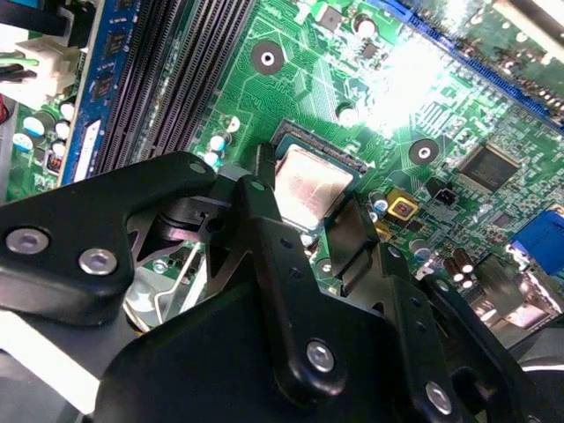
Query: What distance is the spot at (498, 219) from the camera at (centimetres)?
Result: About 16.4 centimetres from the camera.
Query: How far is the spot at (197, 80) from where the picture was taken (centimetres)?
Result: Roughly 13.2 centimetres from the viewpoint.
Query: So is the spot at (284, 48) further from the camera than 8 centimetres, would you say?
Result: Yes.
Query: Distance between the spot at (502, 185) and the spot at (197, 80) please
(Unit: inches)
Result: approx 5.4 inches
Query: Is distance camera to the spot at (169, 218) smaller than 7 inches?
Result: Yes.
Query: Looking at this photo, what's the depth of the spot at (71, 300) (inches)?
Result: Looks like 2.4 inches.
